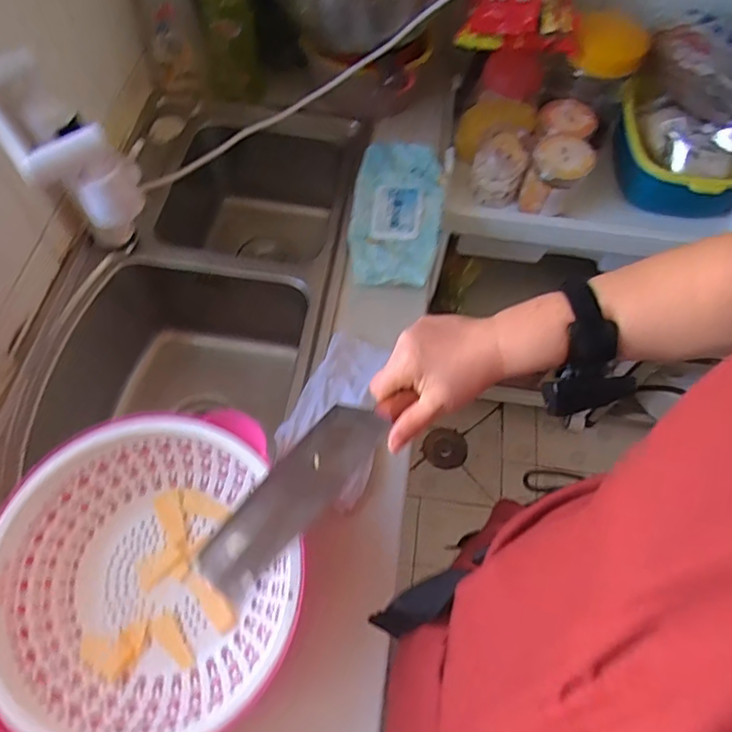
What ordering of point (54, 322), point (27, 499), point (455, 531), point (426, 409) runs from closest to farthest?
point (426, 409), point (27, 499), point (54, 322), point (455, 531)

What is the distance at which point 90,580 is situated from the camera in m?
0.576

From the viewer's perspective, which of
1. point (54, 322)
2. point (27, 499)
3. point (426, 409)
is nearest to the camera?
point (426, 409)

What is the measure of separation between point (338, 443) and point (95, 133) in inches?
13.30

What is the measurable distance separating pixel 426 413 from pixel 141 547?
0.357 metres

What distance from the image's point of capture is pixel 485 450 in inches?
58.10

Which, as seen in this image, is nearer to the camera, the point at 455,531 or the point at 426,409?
the point at 426,409

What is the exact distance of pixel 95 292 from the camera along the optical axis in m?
0.792

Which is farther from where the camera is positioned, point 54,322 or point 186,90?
point 186,90

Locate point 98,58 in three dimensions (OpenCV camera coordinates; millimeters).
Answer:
(-404, -465, 833)

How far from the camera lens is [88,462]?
0.560m

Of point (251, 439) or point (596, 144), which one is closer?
point (251, 439)

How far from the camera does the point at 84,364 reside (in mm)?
1039

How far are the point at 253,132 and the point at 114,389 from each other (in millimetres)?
562

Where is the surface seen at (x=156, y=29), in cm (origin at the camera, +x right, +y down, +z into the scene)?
(-32.3, -51.9, 84.8)

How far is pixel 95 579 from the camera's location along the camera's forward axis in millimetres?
576

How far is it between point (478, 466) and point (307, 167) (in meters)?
0.899

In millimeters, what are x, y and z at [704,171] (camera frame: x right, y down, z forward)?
(507, -291, 823)

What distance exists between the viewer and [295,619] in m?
0.483

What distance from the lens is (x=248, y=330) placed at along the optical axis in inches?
35.06

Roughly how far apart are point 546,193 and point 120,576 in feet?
2.511

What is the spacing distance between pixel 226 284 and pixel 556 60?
600 mm

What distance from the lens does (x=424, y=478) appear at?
1459 mm
